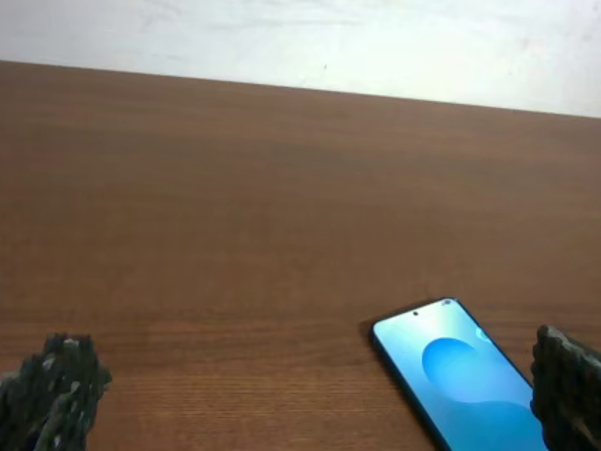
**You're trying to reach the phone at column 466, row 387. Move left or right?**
right

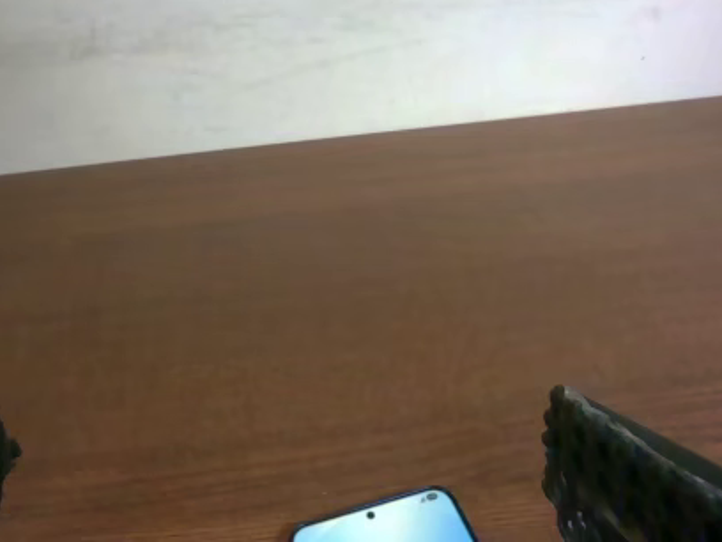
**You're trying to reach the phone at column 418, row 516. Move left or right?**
right

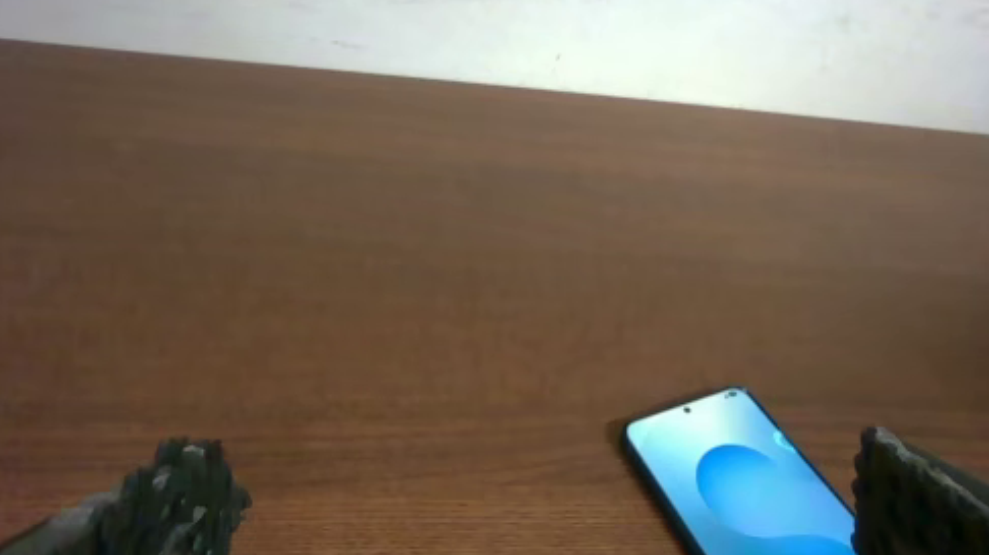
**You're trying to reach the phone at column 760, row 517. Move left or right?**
right

